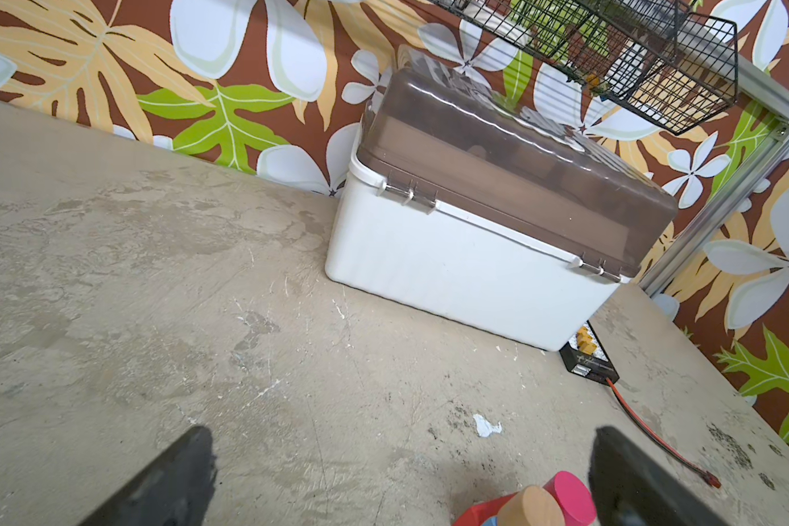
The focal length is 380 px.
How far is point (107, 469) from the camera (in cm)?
21.9
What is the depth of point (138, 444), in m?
0.234
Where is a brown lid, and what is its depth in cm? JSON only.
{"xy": [501, 162], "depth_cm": 35.2}
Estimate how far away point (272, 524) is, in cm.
23.2
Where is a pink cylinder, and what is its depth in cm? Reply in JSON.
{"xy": [565, 485], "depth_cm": 24.7}
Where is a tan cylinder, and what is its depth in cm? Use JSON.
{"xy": [531, 516], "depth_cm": 22.3}
